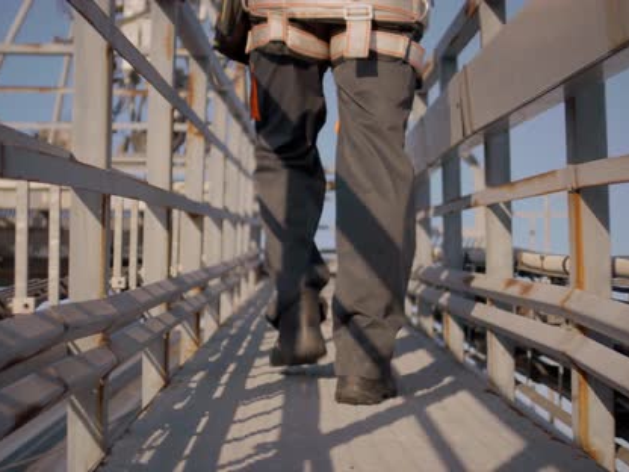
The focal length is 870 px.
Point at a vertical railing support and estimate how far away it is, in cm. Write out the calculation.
Location: (449, 223)
Endpoints: (449, 56), (458, 359)
Size in pixels = sqrt((458 - 449)**2 + (359 - 56)**2) = 303 px
True size ~ 103.5 cm
Distance = focal length * true size / size in pixels = 870 * 103.5 / 303 = 297.2 cm
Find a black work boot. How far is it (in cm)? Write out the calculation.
Location: (300, 333)
Endpoints: (288, 365), (316, 292)
Size in pixels = sqrt((316 - 288)**2 + (365 - 292)**2) = 78 px
True size ~ 22.2 cm
Distance = focal length * true size / size in pixels = 870 * 22.2 / 78 = 247.6 cm
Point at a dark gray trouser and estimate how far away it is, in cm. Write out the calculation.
Location: (357, 197)
Endpoints: (321, 64), (366, 375)
Size in pixels = sqrt((366 - 321)**2 + (375 - 64)**2) = 314 px
True size ~ 80.5 cm
Distance = focal length * true size / size in pixels = 870 * 80.5 / 314 = 223.0 cm
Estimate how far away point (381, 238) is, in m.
2.196
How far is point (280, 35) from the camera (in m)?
2.298
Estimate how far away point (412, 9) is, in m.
2.244
